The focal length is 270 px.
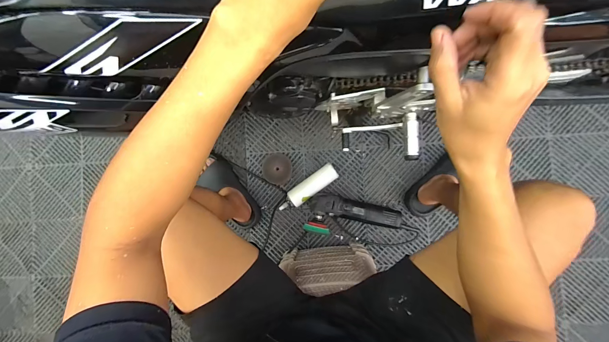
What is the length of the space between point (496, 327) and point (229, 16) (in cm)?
41.5

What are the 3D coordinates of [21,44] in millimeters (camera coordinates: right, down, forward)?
(-291, -130, 275)

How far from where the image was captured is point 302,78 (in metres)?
0.499

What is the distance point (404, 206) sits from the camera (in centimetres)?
88.2

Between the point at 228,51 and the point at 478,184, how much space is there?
9.74 inches

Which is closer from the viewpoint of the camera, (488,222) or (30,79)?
(488,222)

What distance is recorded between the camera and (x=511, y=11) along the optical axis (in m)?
0.172

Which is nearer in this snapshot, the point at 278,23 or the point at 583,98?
the point at 278,23

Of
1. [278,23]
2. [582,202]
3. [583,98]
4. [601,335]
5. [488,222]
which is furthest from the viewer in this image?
[601,335]

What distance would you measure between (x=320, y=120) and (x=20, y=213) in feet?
3.835

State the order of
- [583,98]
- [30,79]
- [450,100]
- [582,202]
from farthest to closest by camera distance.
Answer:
[583,98] → [582,202] → [30,79] → [450,100]

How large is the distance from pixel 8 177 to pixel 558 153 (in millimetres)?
1921

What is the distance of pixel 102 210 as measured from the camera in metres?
0.236

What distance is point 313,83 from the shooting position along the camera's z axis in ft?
1.676

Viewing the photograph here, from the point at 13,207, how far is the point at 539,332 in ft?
5.000

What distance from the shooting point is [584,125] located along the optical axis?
0.838m

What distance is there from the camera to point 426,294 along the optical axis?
43.3cm

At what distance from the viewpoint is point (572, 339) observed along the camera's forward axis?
0.818 metres

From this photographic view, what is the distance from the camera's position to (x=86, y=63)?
0.277 m

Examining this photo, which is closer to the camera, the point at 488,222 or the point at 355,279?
the point at 488,222

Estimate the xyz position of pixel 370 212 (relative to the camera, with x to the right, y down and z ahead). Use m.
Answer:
(0.204, 0.127, 0.822)

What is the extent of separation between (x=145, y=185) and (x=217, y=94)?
0.102 metres

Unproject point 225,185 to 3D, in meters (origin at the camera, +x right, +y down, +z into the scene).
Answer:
(-0.251, 0.048, 0.857)
